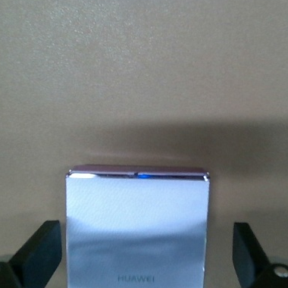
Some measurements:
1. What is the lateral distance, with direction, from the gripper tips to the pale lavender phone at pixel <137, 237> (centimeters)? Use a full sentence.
Lining my fingers up with the pale lavender phone at pixel <137, 237> takes a sideways move of 0.6 centimeters left.
